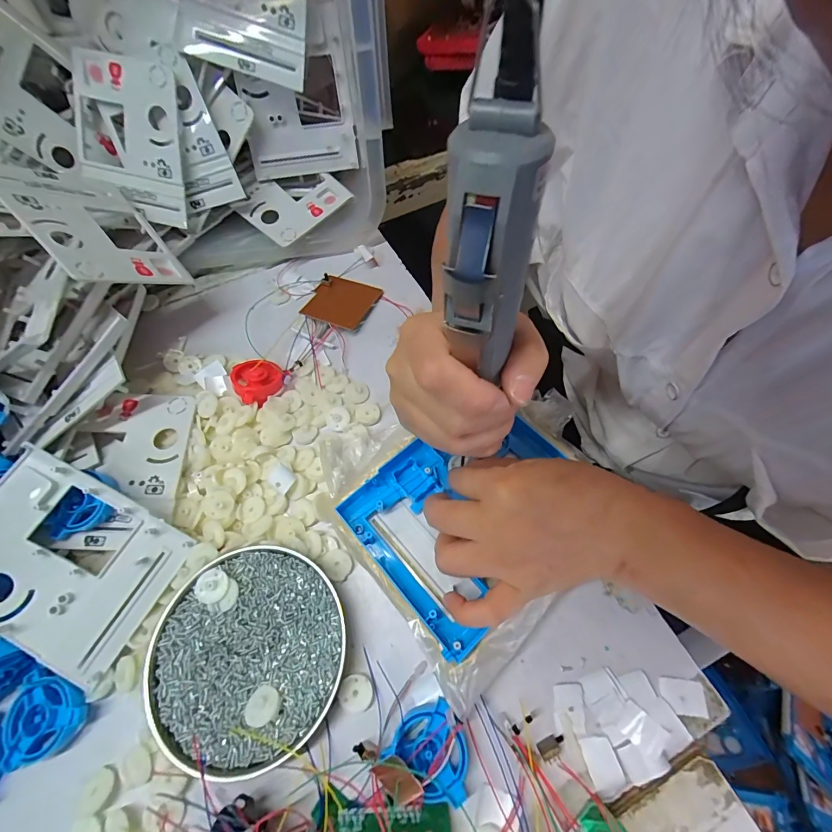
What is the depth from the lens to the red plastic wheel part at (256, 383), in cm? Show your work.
Opposite edges: (229, 375), (288, 375)
True size across the line of sight ≈ 5.8 cm
Size in pixels = 288 - 229 = 59 px
Focal length ≈ 390 px
Distance = focal length · true size / size in pixels = 390 · 5.8 / 59 = 38.3 cm
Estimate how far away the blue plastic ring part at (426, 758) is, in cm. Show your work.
Opposite edges: (439, 697), (439, 803)
True size across the line of sight ≈ 6.8 cm
Size in pixels = 803 - 697 = 106 px
Distance = focal length · true size / size in pixels = 390 · 6.8 / 106 = 25.0 cm
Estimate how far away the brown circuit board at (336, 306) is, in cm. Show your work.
Opposite edges: (300, 313), (382, 292)
True size across the line of sight ≈ 9.5 cm
Size in pixels = √((382 - 300)² + (313 - 292)²) = 85 px
Distance = focal length · true size / size in pixels = 390 · 9.5 / 85 = 43.6 cm
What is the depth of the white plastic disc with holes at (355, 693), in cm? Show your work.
Opposite edges: (355, 673), (355, 713)
True size across the line of sight ≈ 2.8 cm
Size in pixels = 713 - 673 = 40 px
Distance = focal length · true size / size in pixels = 390 · 2.8 / 40 = 27.3 cm
